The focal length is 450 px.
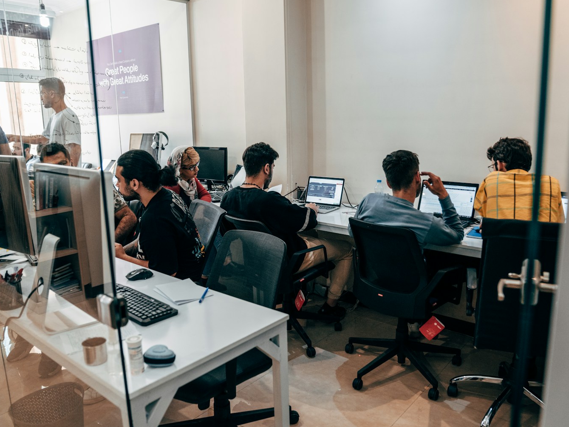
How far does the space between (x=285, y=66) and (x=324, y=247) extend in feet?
5.31

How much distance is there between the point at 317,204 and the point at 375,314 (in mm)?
971

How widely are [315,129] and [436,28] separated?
4.07 feet

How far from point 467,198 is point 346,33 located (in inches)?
62.7

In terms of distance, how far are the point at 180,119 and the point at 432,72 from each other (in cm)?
278

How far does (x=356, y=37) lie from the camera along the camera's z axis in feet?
11.2

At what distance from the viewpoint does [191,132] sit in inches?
188

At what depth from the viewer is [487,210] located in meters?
2.22

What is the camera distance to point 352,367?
257 cm

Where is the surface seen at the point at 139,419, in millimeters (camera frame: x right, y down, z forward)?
(-388, 552, 1214)

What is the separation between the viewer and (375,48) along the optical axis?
3320mm

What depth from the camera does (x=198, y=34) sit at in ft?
14.9

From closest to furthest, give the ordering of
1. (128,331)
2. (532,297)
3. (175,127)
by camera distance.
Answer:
(532,297)
(128,331)
(175,127)

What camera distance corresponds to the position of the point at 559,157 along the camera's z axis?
111cm

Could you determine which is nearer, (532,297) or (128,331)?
(532,297)

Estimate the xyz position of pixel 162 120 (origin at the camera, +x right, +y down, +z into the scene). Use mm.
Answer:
(-1341, -1024, 5021)

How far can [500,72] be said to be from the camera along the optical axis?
9.09ft

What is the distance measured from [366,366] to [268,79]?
7.95 ft

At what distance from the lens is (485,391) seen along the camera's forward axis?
228cm

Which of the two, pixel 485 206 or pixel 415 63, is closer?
pixel 485 206

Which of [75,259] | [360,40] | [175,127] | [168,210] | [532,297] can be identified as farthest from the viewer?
[175,127]

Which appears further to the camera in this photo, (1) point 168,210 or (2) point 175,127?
(2) point 175,127

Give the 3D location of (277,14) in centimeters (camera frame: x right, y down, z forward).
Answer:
(-5, -157, 357)
